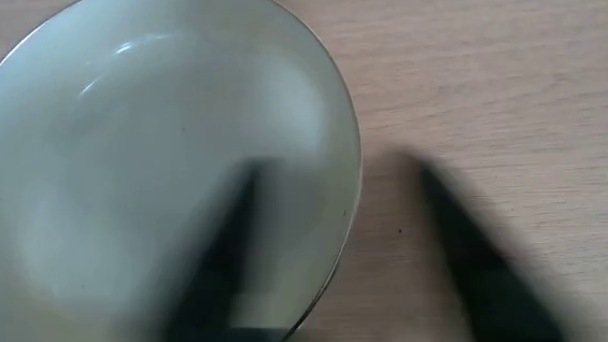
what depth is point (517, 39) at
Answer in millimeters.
The depth is 118 millimeters.
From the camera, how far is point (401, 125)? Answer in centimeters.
Somewhere near 11.9 centimeters.
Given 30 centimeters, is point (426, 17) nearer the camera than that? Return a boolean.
True
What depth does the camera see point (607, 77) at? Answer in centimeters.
Maybe 11.0 centimeters.
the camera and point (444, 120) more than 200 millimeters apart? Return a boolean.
False
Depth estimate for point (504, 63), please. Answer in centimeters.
It's roughly 11.6 centimeters from the lens.
